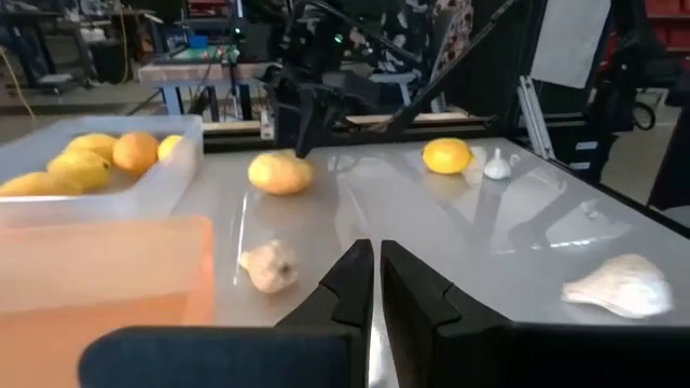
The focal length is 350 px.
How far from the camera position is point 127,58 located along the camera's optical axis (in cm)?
450.0

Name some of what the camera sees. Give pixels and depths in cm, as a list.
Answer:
- garlic bulb (270, 265): 26.4 cm

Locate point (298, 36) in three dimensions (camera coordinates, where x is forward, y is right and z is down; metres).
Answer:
(0.352, -0.050, -0.163)

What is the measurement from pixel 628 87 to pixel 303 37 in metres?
0.647

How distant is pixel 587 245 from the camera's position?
344mm

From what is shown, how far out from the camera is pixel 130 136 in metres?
0.454

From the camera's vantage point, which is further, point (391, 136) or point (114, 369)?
point (391, 136)

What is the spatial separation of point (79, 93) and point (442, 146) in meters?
5.189

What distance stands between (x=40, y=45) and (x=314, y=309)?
5639 mm

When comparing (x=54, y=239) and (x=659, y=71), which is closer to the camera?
(x=54, y=239)

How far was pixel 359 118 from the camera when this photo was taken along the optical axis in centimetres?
63.0

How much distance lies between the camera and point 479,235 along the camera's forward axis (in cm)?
35.8

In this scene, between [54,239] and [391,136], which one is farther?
[391,136]

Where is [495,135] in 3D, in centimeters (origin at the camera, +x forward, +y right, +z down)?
(63.2, 26.9, -11.2)

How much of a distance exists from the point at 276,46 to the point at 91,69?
17.404ft

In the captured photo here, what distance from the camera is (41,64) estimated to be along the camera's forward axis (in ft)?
13.313

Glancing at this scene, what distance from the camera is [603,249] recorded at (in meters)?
0.338

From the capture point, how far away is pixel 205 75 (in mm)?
1476
